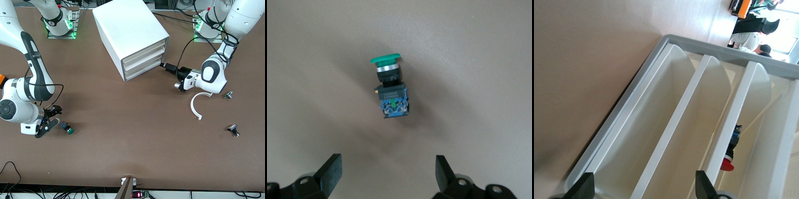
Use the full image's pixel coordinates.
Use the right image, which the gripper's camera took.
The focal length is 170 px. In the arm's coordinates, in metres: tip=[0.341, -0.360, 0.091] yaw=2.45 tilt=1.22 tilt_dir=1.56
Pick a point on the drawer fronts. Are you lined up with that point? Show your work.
Drawer fronts: at (644, 191)
Going straight down, the gripper lands at: (573, 132)
Offset right in the image ≈ -0.006 m (as if seen from straight overhead; perspective puts the point's pixel right of the landing spot)
Offset up in the image ≈ -0.043 m
Image right, in the arm's axes = (cos(yaw), sin(yaw)) = (cos(2.45), sin(2.45)) = (-0.770, 0.638)
Image up, in the arm's axes = (-sin(yaw), cos(yaw)) = (-0.638, -0.770)
Move = offset right × image right + offset up × image up = -0.006 × (-0.770, 0.638) + (-0.043) × (-0.638, -0.770) = (0.032, 0.029) m
Target = tip + move = (0.341, -0.360) + (0.032, 0.029) = (0.373, -0.331) m
Distance to move = √(0.032² + 0.029²) = 0.043 m
Lined up (within 0.02 m)? 0.043 ≥ 0.02, so no
